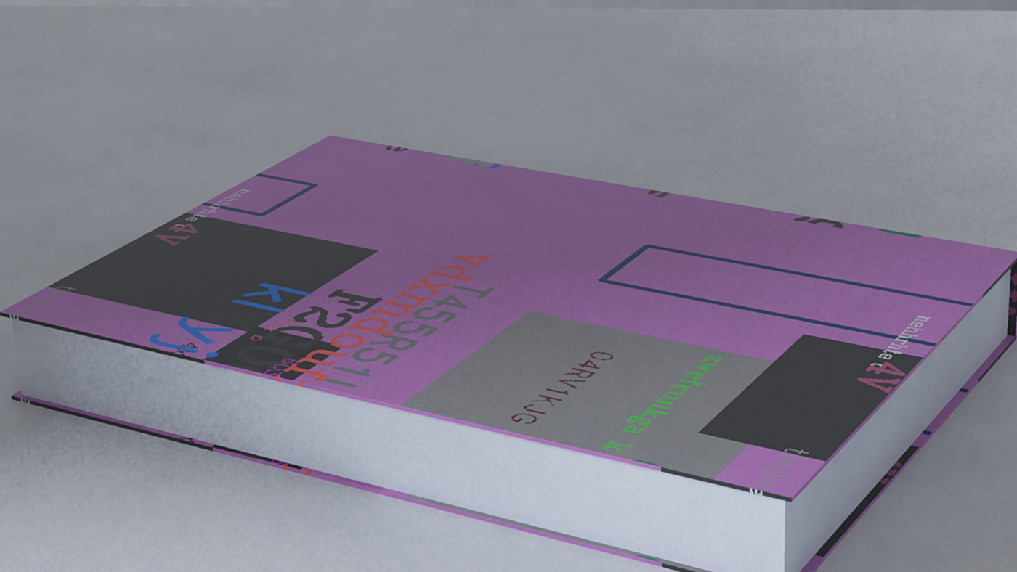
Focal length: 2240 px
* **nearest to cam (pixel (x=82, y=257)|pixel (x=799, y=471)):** pixel (x=799, y=471)
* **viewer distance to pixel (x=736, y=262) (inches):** 21.1
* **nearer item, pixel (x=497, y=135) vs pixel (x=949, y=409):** pixel (x=949, y=409)
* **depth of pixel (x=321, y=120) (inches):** 28.1
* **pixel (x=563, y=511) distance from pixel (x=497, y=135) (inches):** 9.9
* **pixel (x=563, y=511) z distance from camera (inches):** 18.1
